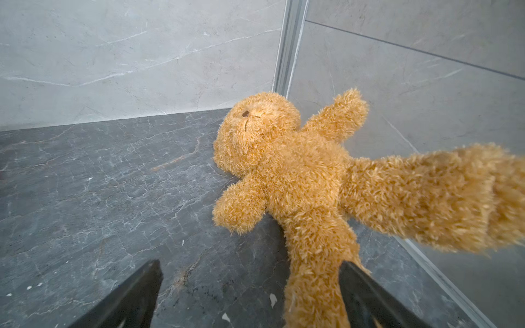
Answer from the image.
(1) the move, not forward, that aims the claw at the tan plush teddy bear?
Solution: Right 13.1 centimeters, up 1.2 centimeters
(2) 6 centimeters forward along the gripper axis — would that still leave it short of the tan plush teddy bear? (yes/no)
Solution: No
